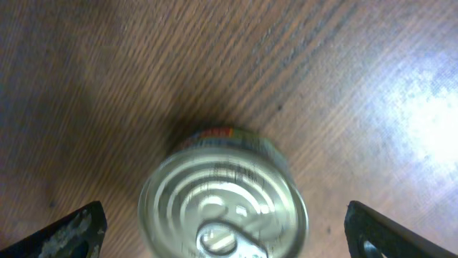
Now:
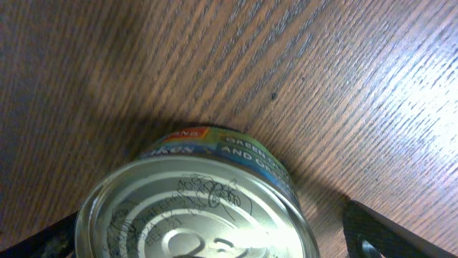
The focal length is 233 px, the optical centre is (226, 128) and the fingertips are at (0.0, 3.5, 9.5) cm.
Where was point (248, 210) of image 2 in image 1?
[262, 187]
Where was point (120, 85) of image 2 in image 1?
[165, 94]
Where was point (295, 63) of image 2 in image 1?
[297, 85]
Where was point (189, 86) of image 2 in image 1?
[218, 97]
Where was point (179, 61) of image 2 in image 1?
[213, 79]
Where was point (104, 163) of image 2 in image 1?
[146, 151]
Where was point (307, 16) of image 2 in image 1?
[307, 54]
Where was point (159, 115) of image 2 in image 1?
[193, 117]
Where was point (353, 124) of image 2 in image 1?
[337, 131]
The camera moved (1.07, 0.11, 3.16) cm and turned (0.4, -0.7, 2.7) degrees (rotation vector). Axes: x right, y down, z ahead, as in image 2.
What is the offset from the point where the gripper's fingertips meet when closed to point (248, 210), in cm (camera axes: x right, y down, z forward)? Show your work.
Match in image 1: (262, 187)
Lens distortion: small
With the camera's turn undone = (262, 187) rotated by (-0.4, 0.7, -2.7) degrees = (268, 187)
Parallax in y = 187 - 210 = -23 px
Pixels from centre = 187 - 128 = 59 px
Depth = (focal length · move down - pixels from centre · move ahead) / parallax = (233 · 0.11 - 59 · 3.16) / (-23) = (25.63 - 186.44) / (-23) = -160.81 / (-23) = 7.0 cm
Right of the camera = (x - centre x) · depth / focal length = (248 - 226) · 7.0 / 233 = 0.7 cm
Down from the camera = (y - centre y) · depth / focal length = (210 - 128) · 7.0 / 233 = 2.5 cm
From the fingertips = (right, down, depth) - fingertips = (0.7, 2.5, 7.0) - (0.0, 3.5, 9.5) = (0.7, -1.0, -2.5) cm
Would the fingertips close on that exact spot? no
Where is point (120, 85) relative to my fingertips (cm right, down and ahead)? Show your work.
Match in image 1: (165, 94)
Lens distortion: small
With the camera's turn undone = (165, 94) rotated by (-0.4, 0.7, -2.7) degrees = (167, 99)
Parallax in x = 167 - 120 = 47 px
Pixels from centre = 167 - 226 = -59 px
Depth = (focal length · move right - pixels from centre · move ahead) / parallax = (233 · 1.07 - (-59) · 3.16) / 47 = (249.31 - (-186.44)) / 47 = 435.75 / 47 = 9.3 cm
Right of the camera = (x - centre x) · depth / focal length = (120 - 226) · 9.3 / 233 = -4.2 cm
Down from the camera = (y - centre y) · depth / focal length = (85 - 128) · 9.3 / 233 = -1.7 cm
From the fingertips = (right, down, depth) - fingertips = (-4.2, -1.7, 9.3) - (0.0, 3.5, 9.5) = (-4.2, -5.2, -0.2) cm
Would the fingertips close on that exact spot? no
